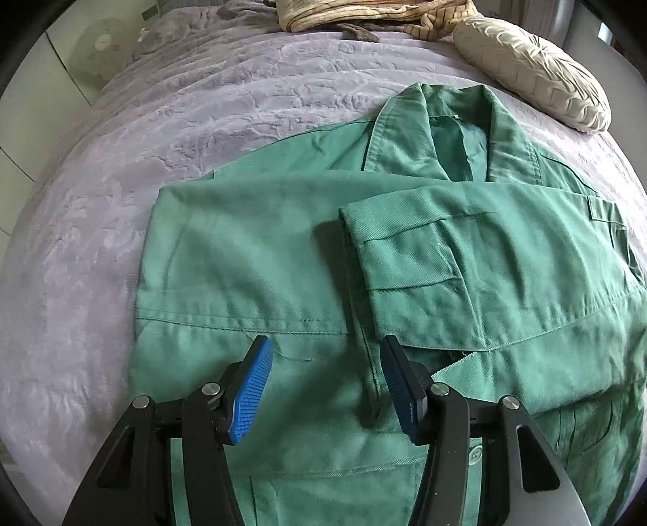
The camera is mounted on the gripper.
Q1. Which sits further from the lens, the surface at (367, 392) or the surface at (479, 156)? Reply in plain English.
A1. My answer is the surface at (479, 156).

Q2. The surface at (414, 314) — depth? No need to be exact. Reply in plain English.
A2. About 12 centimetres from the camera.

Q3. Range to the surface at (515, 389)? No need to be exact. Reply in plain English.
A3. 10 centimetres from the camera.

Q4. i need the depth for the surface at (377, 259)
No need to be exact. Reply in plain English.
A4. About 13 centimetres from the camera.

